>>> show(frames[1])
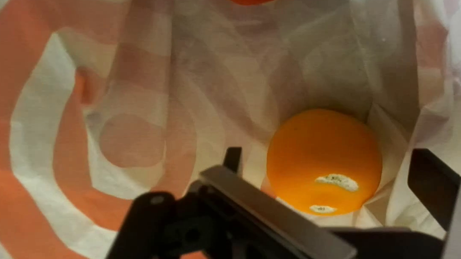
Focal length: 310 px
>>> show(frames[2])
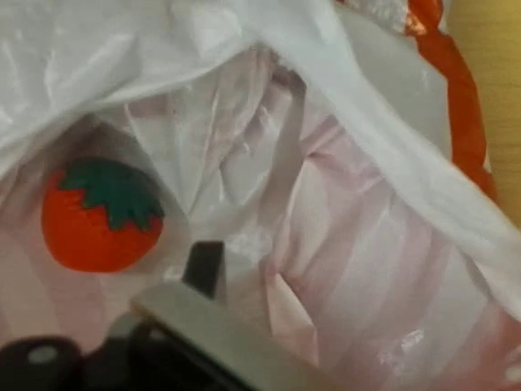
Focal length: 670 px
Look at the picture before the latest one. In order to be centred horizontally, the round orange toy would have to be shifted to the left.
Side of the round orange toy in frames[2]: left.
